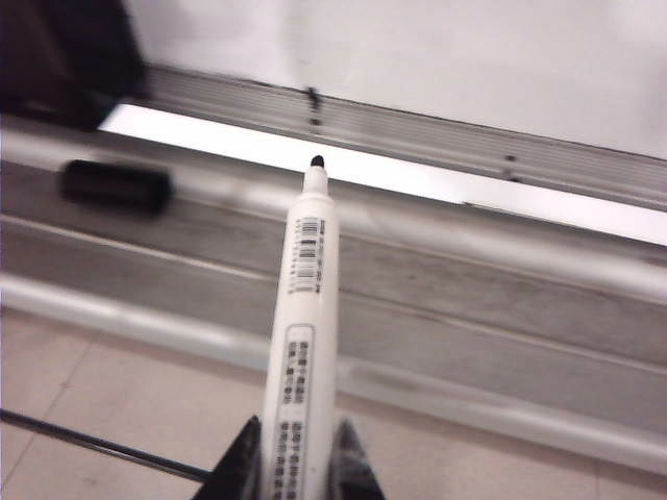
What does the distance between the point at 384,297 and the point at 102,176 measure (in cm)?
10.2

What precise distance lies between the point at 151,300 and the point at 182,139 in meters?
0.060

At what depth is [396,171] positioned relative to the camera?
0.158 m

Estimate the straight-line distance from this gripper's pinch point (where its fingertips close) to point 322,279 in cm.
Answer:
3.4

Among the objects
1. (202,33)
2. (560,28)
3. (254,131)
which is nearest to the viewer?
(560,28)

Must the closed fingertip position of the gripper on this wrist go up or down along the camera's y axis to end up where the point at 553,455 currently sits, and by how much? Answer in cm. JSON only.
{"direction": "down", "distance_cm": 2.9}

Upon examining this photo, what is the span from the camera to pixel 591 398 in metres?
0.131

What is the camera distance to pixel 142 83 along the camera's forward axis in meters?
0.154

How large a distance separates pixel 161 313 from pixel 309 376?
63 millimetres

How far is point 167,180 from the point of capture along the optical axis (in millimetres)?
164

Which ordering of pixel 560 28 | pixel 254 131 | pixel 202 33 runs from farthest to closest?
pixel 254 131, pixel 202 33, pixel 560 28

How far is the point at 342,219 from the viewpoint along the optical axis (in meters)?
0.163

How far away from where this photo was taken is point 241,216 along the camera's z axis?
165 mm

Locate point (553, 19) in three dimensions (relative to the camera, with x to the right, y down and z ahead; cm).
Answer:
(5.0, -5.4, 11.1)

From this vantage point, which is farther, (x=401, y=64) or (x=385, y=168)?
(x=385, y=168)

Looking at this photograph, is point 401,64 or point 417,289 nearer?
point 401,64

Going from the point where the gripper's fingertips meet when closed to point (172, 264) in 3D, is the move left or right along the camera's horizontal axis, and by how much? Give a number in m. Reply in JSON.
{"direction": "left", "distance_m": 0.045}

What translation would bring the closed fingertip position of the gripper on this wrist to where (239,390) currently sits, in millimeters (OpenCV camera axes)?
(-32, 21, 100)

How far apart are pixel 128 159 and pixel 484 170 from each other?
0.122 m

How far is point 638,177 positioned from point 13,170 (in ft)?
0.693

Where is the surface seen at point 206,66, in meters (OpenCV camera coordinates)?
(-0.041, -0.056, 0.147)

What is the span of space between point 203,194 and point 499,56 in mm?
105

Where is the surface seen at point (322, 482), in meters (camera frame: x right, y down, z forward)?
(-0.003, 0.041, 0.083)

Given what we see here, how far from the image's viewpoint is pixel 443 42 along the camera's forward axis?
123 millimetres

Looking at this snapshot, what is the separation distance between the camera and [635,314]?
0.484 ft

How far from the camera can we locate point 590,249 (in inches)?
6.18
